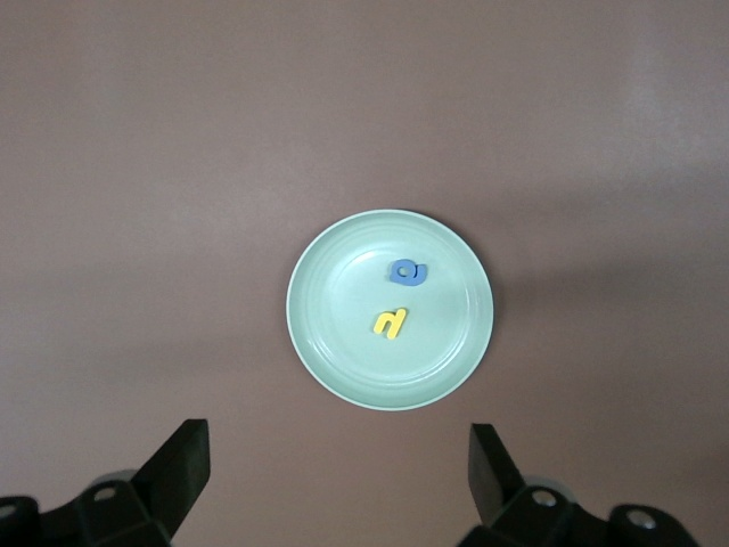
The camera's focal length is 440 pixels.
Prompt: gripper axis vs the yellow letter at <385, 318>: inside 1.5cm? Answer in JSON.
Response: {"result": false}

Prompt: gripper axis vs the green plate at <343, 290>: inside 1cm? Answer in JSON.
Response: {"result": false}

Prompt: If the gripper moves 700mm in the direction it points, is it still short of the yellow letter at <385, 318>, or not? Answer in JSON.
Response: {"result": false}

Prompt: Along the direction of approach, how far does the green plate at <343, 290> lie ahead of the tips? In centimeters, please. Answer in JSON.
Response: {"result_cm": 28.7}

